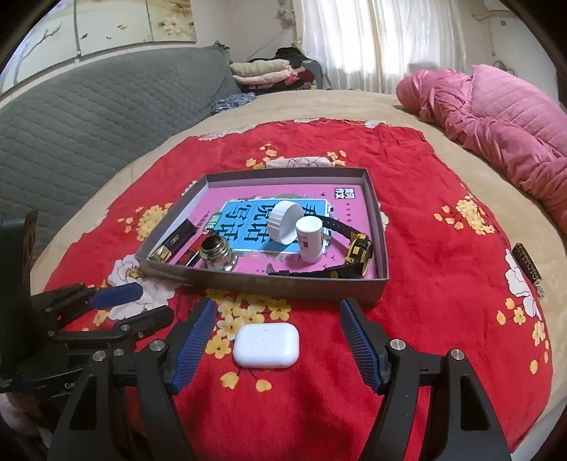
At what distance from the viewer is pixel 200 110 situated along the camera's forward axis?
111.3 centimetres

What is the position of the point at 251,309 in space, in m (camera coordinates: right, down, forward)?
(-0.029, 0.068, 0.218)

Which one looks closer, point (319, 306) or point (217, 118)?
point (319, 306)

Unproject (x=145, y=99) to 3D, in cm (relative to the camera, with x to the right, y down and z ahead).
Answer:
(-64.0, -68.5, 72.6)

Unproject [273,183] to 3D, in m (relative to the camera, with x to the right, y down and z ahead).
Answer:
(-0.011, -0.107, 0.379)

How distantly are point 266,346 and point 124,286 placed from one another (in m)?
0.15

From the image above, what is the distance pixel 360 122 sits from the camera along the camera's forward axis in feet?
1.99

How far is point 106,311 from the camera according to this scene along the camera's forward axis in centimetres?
22.0

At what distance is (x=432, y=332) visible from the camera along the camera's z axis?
0.16 meters

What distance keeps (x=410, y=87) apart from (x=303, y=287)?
1073 mm

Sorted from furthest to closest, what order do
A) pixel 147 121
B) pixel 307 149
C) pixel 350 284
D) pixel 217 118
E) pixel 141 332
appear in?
pixel 217 118 → pixel 147 121 → pixel 307 149 → pixel 350 284 → pixel 141 332

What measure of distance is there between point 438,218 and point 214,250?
0.31 meters

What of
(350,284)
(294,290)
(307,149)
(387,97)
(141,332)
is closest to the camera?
(141,332)

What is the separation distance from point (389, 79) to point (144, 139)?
8.760ft

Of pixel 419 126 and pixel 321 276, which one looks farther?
pixel 419 126

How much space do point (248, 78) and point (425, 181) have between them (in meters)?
1.83

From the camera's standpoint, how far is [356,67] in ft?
6.13

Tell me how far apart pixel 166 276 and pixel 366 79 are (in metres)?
2.89

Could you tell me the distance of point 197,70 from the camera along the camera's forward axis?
103.7cm

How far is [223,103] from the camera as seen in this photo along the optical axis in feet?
4.05

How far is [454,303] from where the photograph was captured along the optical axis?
6.73 inches

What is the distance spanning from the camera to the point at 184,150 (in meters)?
0.63

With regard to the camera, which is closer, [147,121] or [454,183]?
[454,183]
